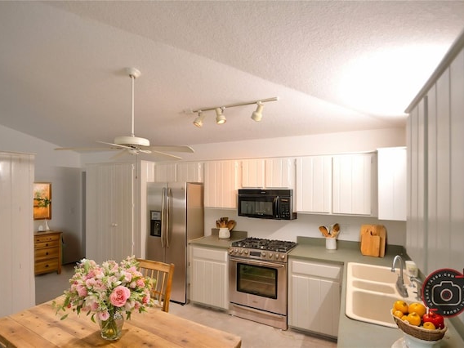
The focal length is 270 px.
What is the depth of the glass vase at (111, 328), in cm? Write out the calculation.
Opposite edges: (116, 312), (116, 340)
Actual size ≈ 16.5 cm
Apparent size = 340 - 312 = 28 px
Distance = focal length · actual size / apparent size = 270 · 16.5 / 28 = 159.1 cm
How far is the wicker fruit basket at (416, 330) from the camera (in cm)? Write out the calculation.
Opposite edges: (393, 319), (446, 331)
Actual size ≈ 23.6 cm
Apparent size = √((446 - 393)² + (331 - 319)²) = 54 px
Distance = focal length · actual size / apparent size = 270 · 23.6 / 54 = 118.0 cm
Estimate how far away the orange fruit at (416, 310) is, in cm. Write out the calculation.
Opposite edges: (408, 309), (426, 309)
Actual size ≈ 8.5 cm
Apparent size = 426 - 408 = 18 px
Distance = focal length · actual size / apparent size = 270 · 8.5 / 18 = 127.5 cm
